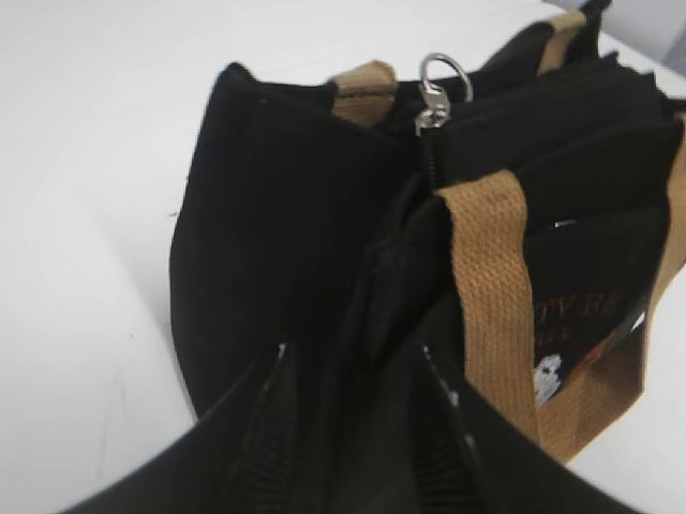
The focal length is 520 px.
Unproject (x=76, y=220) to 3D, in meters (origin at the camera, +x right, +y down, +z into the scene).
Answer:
(-0.140, -0.012, 0.276)

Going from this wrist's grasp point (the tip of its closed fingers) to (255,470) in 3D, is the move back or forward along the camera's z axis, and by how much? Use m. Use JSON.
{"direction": "back", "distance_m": 0.043}

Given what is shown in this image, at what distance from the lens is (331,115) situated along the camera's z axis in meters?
0.163

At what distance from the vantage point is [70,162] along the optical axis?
299mm

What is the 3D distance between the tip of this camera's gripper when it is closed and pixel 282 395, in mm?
26

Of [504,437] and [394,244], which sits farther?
[394,244]

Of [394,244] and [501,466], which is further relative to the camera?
[394,244]

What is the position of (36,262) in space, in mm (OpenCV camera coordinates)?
(-149, 10, 255)

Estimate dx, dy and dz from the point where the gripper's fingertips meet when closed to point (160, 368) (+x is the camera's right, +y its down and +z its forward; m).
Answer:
(-0.087, 0.026, 0.122)

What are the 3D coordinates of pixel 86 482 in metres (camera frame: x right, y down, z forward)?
(-0.101, 0.093, 0.206)

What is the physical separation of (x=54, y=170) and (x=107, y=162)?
0.028m

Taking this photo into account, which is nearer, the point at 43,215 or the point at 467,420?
the point at 467,420

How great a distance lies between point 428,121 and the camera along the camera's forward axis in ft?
0.495

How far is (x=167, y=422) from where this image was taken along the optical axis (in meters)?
0.227

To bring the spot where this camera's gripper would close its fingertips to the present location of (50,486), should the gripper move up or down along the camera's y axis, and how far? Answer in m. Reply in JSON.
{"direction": "down", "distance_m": 0.060}

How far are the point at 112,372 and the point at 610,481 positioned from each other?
0.770 ft

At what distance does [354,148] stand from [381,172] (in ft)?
0.037

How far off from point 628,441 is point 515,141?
0.187 meters

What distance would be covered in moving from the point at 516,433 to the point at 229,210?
0.437 ft

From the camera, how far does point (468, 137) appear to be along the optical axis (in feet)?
0.503

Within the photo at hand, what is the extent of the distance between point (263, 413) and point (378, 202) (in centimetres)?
9.3

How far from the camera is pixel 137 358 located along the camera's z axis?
0.242 m

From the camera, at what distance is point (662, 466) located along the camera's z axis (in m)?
0.257

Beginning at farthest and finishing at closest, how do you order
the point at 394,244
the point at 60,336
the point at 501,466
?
the point at 60,336
the point at 394,244
the point at 501,466

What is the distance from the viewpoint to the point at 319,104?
17.1 centimetres

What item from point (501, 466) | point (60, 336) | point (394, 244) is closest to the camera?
point (501, 466)

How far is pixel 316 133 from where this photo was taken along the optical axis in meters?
0.164
